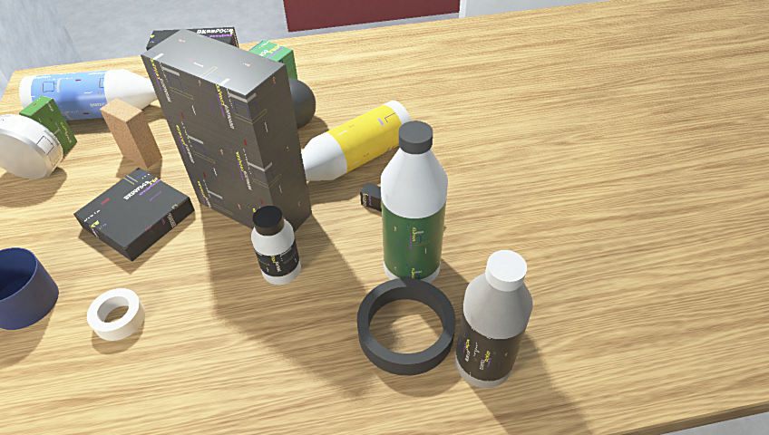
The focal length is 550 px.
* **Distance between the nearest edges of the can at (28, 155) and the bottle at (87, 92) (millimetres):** 61
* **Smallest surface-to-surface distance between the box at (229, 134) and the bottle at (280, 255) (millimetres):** 12
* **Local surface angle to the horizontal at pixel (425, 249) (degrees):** 90
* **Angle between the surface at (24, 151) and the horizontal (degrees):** 90
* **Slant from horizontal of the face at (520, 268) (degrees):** 0
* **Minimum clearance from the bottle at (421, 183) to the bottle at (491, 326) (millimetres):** 75
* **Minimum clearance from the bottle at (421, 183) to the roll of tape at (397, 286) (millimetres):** 4
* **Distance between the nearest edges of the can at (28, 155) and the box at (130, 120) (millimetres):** 62
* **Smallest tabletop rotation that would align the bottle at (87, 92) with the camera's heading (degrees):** 86
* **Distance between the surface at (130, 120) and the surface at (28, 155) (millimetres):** 136
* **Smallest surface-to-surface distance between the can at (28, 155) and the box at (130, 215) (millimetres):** 90
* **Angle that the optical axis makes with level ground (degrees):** 49
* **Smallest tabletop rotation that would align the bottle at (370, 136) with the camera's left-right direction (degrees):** 37
